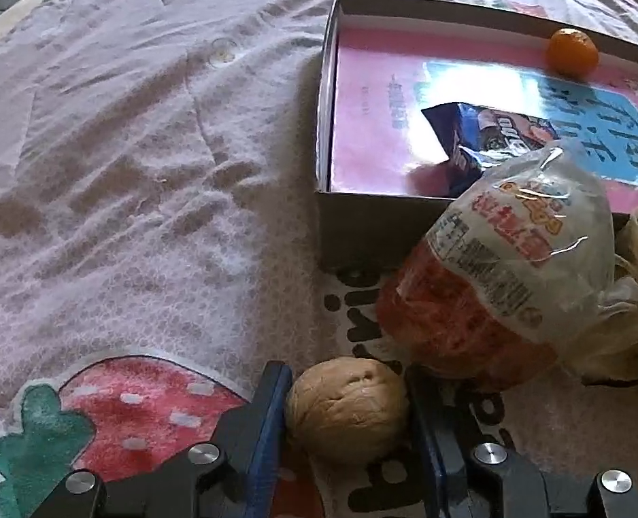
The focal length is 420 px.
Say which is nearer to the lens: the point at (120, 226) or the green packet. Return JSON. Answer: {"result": null}
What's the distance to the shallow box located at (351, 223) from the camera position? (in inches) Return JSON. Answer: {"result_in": 5.4}
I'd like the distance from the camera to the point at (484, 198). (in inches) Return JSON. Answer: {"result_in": 3.9}
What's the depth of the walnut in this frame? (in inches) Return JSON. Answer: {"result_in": 3.7}
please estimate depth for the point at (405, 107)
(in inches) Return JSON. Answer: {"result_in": 8.4}
